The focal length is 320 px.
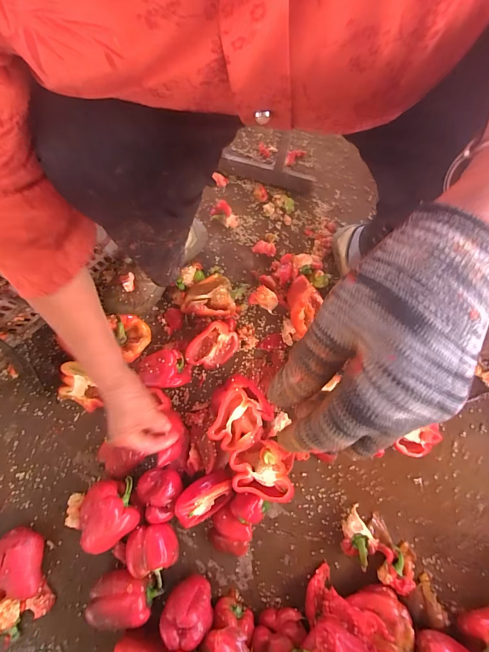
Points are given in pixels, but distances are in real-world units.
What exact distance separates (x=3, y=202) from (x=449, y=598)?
887 millimetres

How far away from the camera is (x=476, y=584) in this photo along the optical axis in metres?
0.590

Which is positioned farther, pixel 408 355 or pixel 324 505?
pixel 324 505

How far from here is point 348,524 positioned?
584 mm

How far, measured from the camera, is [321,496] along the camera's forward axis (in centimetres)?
61.4

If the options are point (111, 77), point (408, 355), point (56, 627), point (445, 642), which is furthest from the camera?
point (56, 627)

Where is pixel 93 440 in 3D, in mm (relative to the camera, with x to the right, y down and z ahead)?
(-298, 225, 637)

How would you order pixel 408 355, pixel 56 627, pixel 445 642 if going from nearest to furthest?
pixel 408 355, pixel 445 642, pixel 56 627

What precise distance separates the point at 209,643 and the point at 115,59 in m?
0.716

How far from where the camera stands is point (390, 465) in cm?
62.3

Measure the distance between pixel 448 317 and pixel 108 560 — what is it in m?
0.731

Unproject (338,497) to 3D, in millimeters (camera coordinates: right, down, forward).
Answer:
(179, 325, 614)

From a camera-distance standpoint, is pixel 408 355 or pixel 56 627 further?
pixel 56 627

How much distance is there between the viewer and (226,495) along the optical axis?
0.592m

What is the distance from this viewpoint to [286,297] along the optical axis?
66.3 centimetres

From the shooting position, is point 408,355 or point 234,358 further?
point 234,358

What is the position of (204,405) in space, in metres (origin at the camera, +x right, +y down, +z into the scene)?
(-0.080, 0.157, 0.642)

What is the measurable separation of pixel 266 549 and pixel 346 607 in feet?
0.500

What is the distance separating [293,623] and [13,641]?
19.02 inches

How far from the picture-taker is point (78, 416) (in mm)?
643

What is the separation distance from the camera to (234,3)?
0.148m

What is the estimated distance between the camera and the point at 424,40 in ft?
0.545

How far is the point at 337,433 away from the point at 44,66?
0.774 feet
